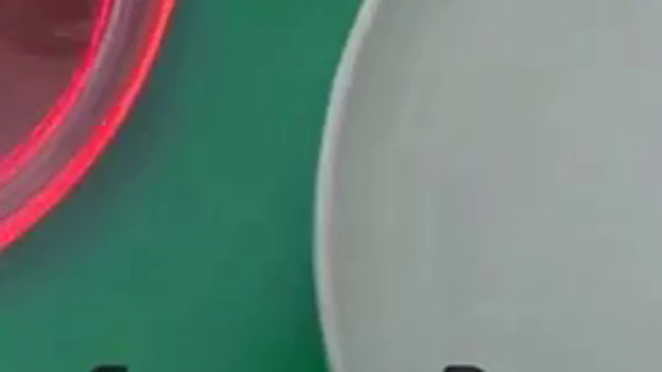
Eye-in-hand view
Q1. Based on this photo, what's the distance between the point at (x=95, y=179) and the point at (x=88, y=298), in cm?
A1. 2.4 cm.

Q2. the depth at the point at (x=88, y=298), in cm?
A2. 14.7 cm.

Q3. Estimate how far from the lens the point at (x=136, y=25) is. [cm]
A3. 16.3 cm.

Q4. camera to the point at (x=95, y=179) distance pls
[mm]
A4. 155 mm.

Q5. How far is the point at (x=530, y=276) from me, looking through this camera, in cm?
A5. 14.9 cm.

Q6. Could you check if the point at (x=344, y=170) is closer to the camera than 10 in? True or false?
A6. True.

